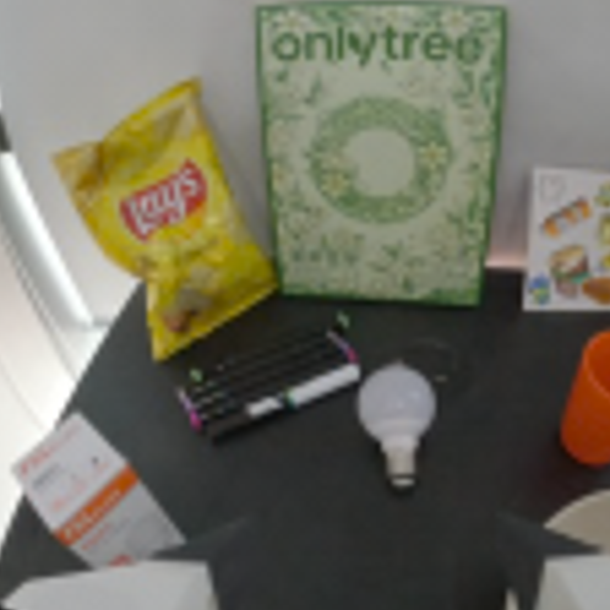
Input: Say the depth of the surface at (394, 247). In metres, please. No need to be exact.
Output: 0.44 metres
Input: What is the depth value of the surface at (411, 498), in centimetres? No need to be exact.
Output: 32 centimetres
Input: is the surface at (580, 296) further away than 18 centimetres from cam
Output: yes
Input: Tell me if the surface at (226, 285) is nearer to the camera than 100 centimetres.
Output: yes
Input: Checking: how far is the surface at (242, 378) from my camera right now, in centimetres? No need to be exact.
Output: 41 centimetres
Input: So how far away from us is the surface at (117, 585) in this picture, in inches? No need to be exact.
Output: 4 inches
